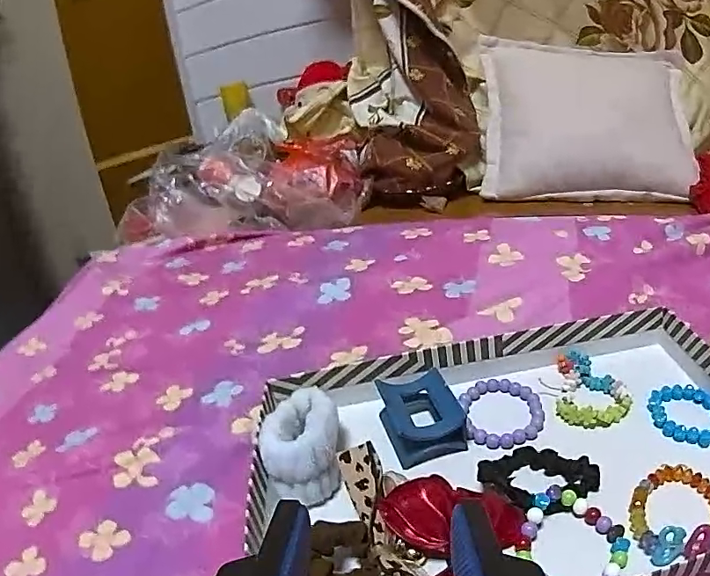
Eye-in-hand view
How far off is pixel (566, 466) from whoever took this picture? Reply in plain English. I'd estimate 12 inches.
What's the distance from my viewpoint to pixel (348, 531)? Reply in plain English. Looks like 11 inches.
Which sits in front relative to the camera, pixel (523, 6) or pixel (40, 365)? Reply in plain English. That's pixel (40, 365).
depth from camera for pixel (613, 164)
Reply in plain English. Close to 33 inches.
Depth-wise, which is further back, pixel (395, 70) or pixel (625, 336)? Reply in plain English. Pixel (395, 70) is the more distant one.
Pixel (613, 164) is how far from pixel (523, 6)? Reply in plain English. Straight line: 15 inches.
